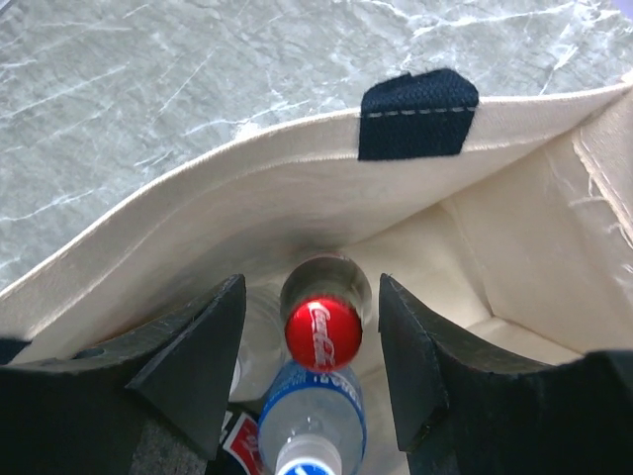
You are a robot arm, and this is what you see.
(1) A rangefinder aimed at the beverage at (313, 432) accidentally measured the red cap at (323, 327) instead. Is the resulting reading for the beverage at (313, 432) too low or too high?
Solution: too low
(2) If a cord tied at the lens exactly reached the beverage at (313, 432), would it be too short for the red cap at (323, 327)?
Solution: no
